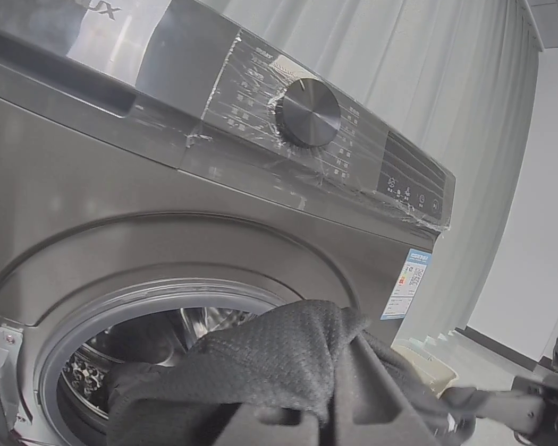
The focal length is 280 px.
From the viewpoint of this photo, the spot at pixel column 141, row 118 is 17.3cm away.
The spot at pixel column 234, row 137 lies at roughly 20.1cm from the camera.
The distance from the camera to the spot at pixel column 320, row 109 is 21.7cm.
Relative to the camera, the spot at pixel column 364, row 152 sits at a depth of 26.5cm.
Checking the spot at pixel column 146, row 327 against the spot at pixel column 473, row 309, the one with less depth is the spot at pixel column 146, row 327.
The spot at pixel column 141, row 118 and the spot at pixel column 146, row 327 are 53.7cm apart.
